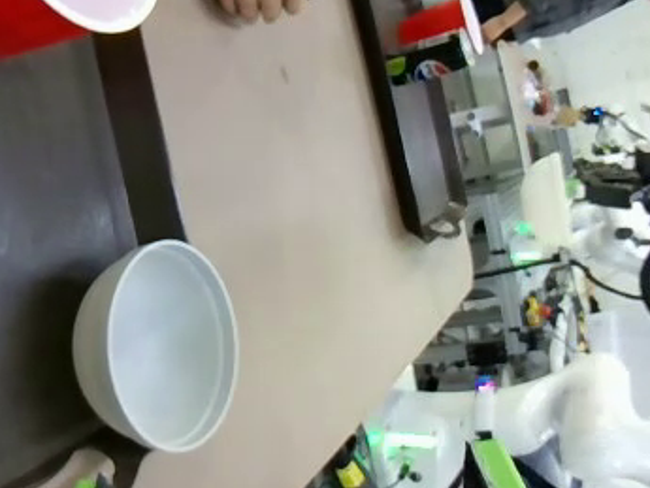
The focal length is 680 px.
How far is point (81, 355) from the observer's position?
333 millimetres

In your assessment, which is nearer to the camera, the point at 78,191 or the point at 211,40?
the point at 78,191

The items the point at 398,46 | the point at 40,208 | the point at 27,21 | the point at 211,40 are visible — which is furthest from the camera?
the point at 398,46

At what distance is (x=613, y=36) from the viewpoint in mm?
3916

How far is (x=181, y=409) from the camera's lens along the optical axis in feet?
1.27

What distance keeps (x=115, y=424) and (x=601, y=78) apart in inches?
167.88

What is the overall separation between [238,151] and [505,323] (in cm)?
302.8

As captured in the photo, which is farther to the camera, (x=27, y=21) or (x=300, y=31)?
(x=300, y=31)

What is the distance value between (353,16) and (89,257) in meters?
0.62

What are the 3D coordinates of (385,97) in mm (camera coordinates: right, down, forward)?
(82, -193, 886)

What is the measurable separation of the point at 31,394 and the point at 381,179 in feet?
2.05

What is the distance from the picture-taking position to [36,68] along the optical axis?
0.36m

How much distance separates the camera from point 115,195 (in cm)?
41.1

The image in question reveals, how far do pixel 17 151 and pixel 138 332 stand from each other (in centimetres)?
12.7

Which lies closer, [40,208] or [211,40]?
[40,208]

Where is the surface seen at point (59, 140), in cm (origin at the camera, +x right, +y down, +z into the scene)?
(-15.3, -6.0, 37.0)

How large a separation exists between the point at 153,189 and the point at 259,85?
0.723 feet

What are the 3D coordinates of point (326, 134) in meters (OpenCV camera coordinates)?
(0.003, -0.118, 0.737)

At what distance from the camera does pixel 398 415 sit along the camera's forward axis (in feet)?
3.85

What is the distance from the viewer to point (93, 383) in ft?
1.08

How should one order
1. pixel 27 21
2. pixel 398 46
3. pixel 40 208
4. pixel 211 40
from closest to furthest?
1. pixel 27 21
2. pixel 40 208
3. pixel 211 40
4. pixel 398 46

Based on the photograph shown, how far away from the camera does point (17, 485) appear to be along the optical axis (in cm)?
31.4

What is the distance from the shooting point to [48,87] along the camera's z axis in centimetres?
36.7
